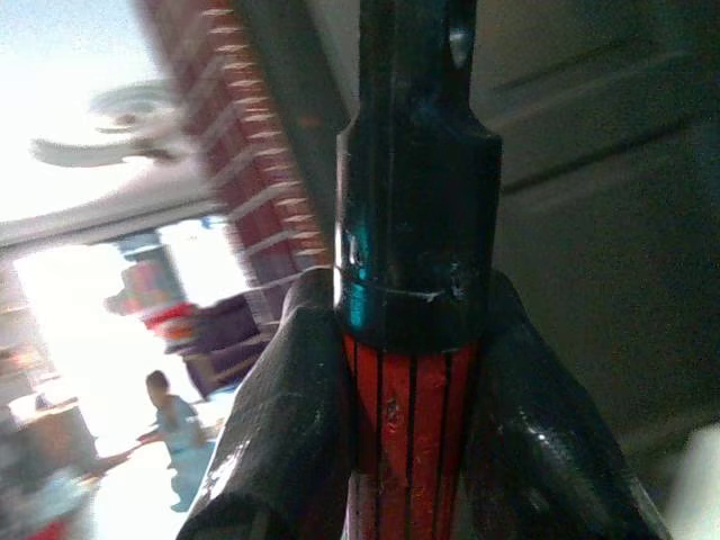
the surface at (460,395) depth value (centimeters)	6.6
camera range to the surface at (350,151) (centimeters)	6.2
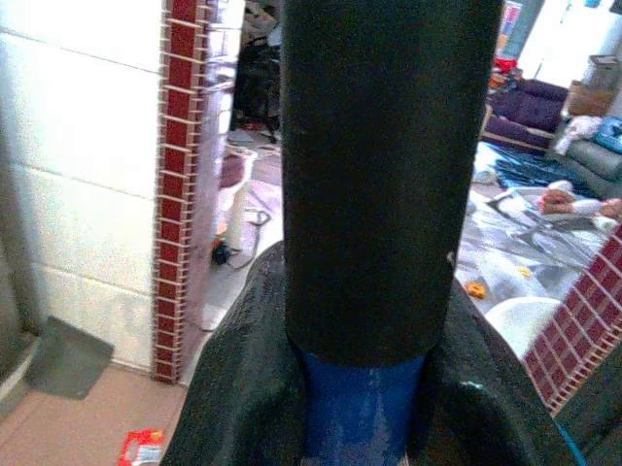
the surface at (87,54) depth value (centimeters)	64.0
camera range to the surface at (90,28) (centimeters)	62.0
